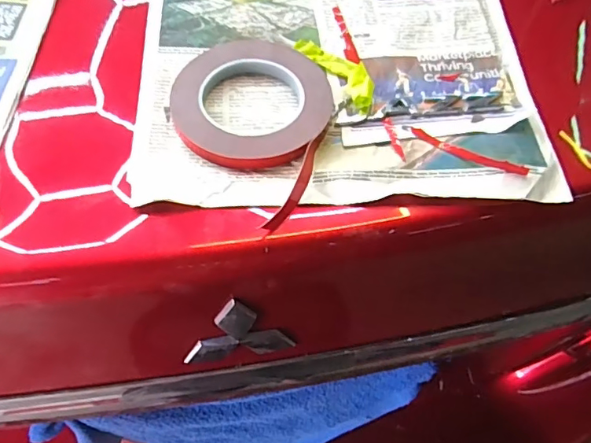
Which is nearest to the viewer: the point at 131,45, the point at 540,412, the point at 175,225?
the point at 175,225

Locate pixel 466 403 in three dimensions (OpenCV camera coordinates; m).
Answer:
(0.246, 0.262, 0.724)

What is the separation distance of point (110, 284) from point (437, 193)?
0.233 metres

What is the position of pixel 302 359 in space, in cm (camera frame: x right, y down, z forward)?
(0.7, 12.6, 45.4)

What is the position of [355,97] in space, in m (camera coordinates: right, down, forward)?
(0.047, -0.097, 0.403)

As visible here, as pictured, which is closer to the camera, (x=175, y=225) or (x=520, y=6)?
(x=175, y=225)

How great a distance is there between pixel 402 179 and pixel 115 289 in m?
0.216

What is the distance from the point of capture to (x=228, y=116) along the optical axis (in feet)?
1.310

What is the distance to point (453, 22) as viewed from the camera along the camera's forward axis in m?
0.470

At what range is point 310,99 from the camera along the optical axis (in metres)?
0.393

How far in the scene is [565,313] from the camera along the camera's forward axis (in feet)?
1.711

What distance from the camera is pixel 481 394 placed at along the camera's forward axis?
73.5cm

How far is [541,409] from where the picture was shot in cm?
73.4

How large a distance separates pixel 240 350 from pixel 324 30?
0.290 metres

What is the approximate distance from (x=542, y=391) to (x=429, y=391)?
165 mm

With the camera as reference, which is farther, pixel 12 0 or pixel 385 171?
pixel 12 0

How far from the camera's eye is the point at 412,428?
2.353 ft

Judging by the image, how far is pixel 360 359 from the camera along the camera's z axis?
471 millimetres

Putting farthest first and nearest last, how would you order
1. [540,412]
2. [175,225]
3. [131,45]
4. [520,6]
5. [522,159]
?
[540,412], [520,6], [131,45], [522,159], [175,225]

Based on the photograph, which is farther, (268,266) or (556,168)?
(556,168)

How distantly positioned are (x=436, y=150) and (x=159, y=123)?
0.701 feet

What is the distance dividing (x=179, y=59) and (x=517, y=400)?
2.153 ft

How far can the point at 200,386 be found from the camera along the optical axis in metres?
0.454
